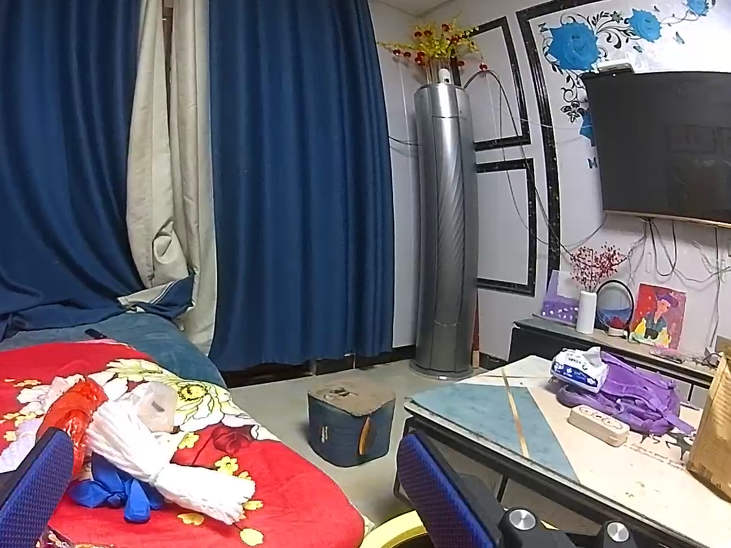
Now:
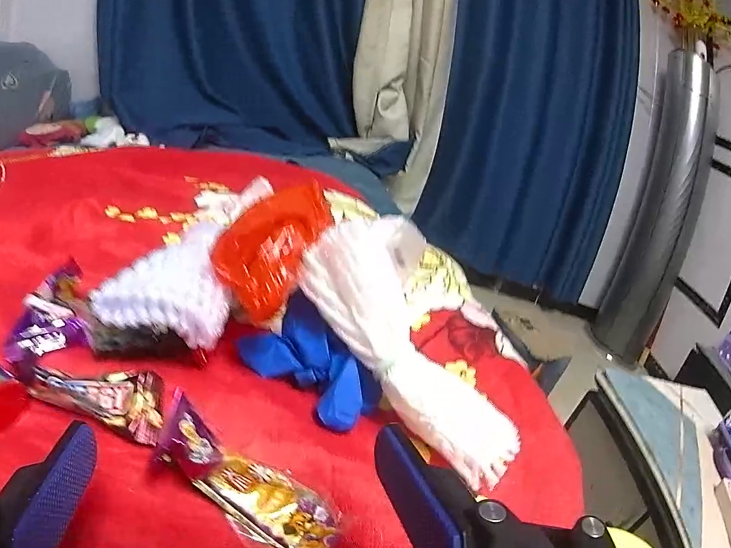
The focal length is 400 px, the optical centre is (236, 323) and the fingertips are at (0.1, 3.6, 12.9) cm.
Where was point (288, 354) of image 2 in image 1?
[100, 490]
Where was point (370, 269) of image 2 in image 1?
[124, 428]
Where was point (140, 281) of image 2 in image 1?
[1, 470]
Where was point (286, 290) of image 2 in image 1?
[83, 455]
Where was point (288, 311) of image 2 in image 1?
[92, 465]
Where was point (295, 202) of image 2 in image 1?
[73, 400]
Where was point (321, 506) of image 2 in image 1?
out of view
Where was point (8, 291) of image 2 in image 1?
out of view
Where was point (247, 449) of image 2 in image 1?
[89, 542]
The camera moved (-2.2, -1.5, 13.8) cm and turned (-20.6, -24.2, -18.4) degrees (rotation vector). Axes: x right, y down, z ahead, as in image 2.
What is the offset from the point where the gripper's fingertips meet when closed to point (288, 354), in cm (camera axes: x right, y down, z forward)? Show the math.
Same point in image 1: (100, 490)
Lens distortion: too large to triangulate
Depth by eye: about 20.6 cm
Right of the camera = (x - centre x) * depth / focal length = (288 - 236) * 20.6 / 400 = 2.7 cm
Down from the camera = (y - centre y) * depth / focal length = (354 - 323) * 20.6 / 400 = 1.6 cm
From the fingertips = (right, down, depth) - fingertips = (2.7, 1.6, 20.6) - (0.1, 3.6, 12.9) = (2.6, -2.0, 7.7) cm
Between the fingers? no
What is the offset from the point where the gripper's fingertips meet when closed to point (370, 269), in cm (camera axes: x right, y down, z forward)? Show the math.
Same point in image 1: (124, 428)
Lens distortion: too large to triangulate
Depth by eye: about 17.6 cm
Right of the camera: about 6.2 cm
Down from the camera: about -2.5 cm
From the fingertips = (right, down, depth) - fingertips = (6.2, -2.5, 17.6) - (0.1, 3.6, 12.9) = (6.1, -6.1, 4.7) cm
Between the fingers? no
